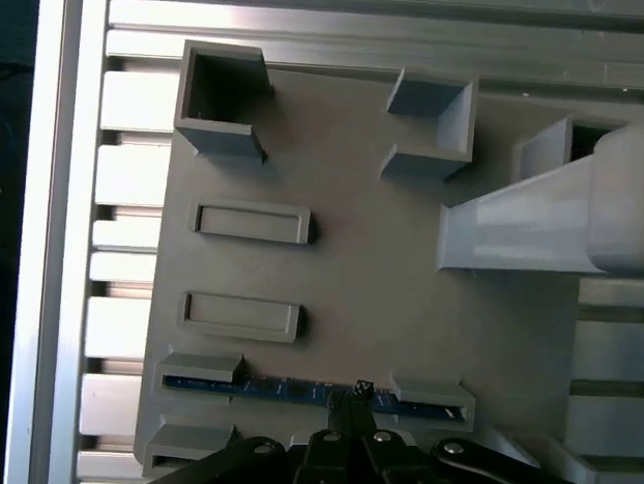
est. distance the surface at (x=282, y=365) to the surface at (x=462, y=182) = 5.1 inches.
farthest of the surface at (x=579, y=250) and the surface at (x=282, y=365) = The surface at (x=282, y=365).
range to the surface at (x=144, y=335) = 8.2 inches.
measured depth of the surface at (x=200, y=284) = 8.1 inches.
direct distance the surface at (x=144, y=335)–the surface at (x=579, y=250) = 7.7 inches.
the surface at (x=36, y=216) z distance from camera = 8.3 inches.
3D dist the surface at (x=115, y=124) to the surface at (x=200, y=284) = 3.8 inches.
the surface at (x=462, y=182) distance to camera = 8.3 inches.
